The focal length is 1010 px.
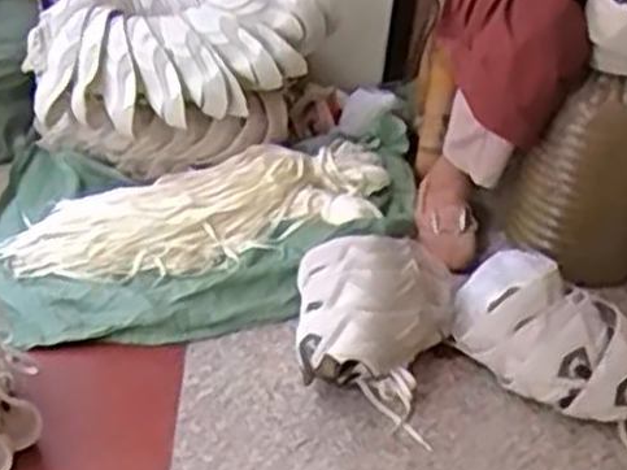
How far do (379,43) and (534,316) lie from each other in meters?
0.764

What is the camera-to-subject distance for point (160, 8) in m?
1.609

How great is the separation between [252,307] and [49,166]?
1.500ft

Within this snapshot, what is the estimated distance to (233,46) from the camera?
4.942ft

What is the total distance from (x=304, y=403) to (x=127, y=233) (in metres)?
0.392

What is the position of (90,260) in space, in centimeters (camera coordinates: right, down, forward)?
(-32.4, 3.7, 144.4)

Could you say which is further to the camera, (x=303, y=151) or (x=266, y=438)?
(x=303, y=151)

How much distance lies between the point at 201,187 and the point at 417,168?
0.358 meters

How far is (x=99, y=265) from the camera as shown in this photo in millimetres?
1437

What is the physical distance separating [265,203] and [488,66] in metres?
0.392

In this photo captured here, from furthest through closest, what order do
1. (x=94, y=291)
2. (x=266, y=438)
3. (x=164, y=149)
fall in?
1. (x=164, y=149)
2. (x=94, y=291)
3. (x=266, y=438)

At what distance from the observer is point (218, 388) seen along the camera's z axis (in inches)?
50.43

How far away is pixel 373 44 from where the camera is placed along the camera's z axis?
6.081 ft

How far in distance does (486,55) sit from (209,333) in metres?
0.512

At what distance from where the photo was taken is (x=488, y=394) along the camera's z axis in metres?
1.311

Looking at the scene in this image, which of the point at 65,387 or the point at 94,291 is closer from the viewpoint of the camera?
the point at 65,387

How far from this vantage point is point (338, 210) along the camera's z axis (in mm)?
1519

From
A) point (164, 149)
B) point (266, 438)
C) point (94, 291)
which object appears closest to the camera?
point (266, 438)

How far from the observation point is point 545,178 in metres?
1.439

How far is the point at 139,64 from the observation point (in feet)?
4.875

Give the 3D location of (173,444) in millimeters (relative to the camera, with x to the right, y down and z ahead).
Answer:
(-166, 248, 1191)

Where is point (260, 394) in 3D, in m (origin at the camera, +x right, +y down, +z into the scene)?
(-0.068, 0.200, 1.276)
